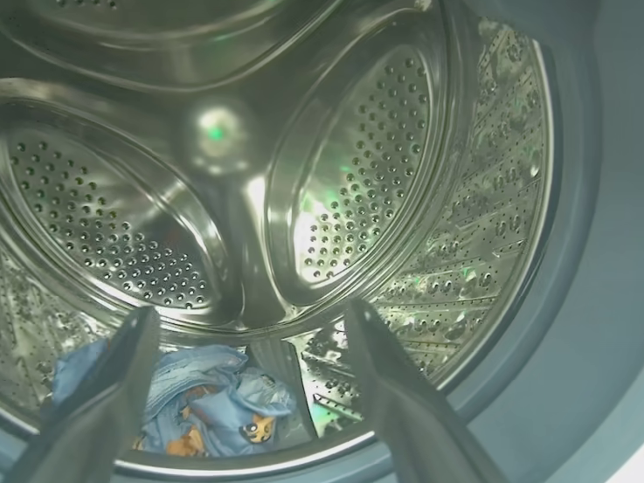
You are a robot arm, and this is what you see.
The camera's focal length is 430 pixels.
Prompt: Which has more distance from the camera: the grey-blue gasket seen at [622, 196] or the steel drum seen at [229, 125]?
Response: steel drum

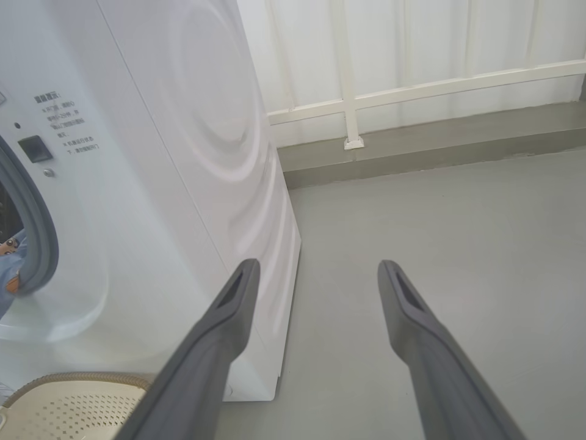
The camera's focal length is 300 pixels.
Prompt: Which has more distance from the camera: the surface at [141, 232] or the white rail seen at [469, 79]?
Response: white rail seen at [469, 79]

